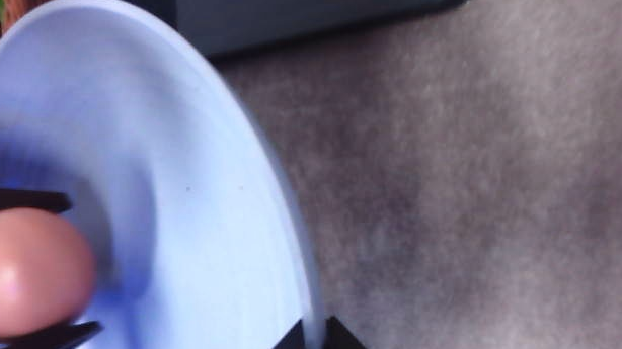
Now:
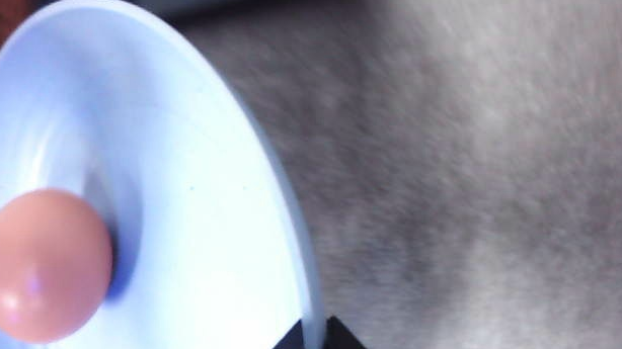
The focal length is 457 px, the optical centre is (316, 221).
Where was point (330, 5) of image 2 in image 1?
[364, 48]
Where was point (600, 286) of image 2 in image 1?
[601, 282]
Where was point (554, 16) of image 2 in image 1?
[556, 57]
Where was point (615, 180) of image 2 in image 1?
[611, 191]
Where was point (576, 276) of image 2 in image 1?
[581, 274]
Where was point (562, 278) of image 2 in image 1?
[569, 276]
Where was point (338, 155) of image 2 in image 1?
[369, 173]
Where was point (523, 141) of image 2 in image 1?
[532, 159]
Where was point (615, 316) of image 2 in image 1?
[615, 308]
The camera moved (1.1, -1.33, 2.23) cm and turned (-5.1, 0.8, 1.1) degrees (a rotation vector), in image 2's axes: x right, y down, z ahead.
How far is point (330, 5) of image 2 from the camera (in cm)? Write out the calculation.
Same point in image 1: (364, 48)
Lens distortion: small
Without the rotation = (364, 48) rotated by (5.1, -0.8, -1.1) degrees = (355, -1)
Disparity in x = 355 - 330 = 25 px
Pixels from centre = 355 - 316 = 39 px
Depth = (focal length × move right - pixels from centre × move ahead) / disparity = (457 × 1.1 - 39 × 2.23) / 25 = (502.7 - 86.97) / 25 = 415.73 / 25 = 16.6 cm
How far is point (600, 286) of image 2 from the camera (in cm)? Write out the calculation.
Same point in image 1: (601, 282)
Lens distortion: small
Without the rotation = (601, 282) rotated by (5.1, -0.8, -1.1) degrees = (591, 235)
Disparity in y = 235 - 286 = -51 px
Pixels from centre = 235 - 221 = 14 px
Depth = (focal length × move down - pixels from centre × move ahead) / disparity = (457 × (-1.33) - 14 × 2.23) / (-51) = (-607.81 - 31.22) / (-51) = -639.03 / (-51) = 12.5 cm
